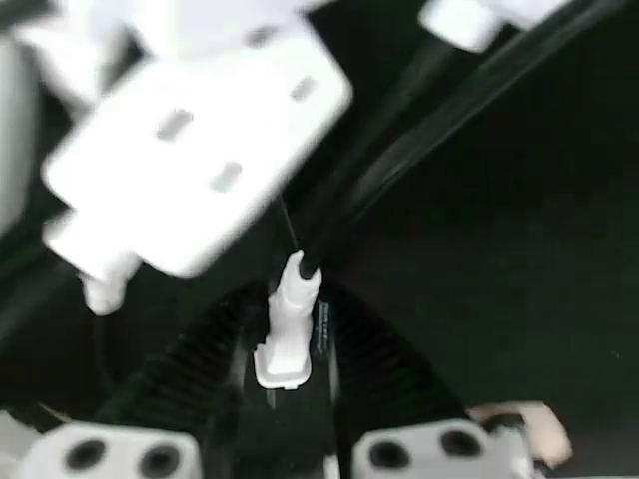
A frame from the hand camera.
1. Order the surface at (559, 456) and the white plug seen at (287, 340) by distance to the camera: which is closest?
The white plug seen at (287, 340).
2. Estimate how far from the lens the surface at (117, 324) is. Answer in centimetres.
15.1 cm.
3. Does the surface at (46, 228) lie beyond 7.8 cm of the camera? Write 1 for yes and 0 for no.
1
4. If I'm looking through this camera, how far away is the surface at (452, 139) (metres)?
0.115 m.
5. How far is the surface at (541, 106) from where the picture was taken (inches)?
4.3 in.
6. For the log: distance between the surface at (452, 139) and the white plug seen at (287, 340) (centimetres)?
6.8 cm.
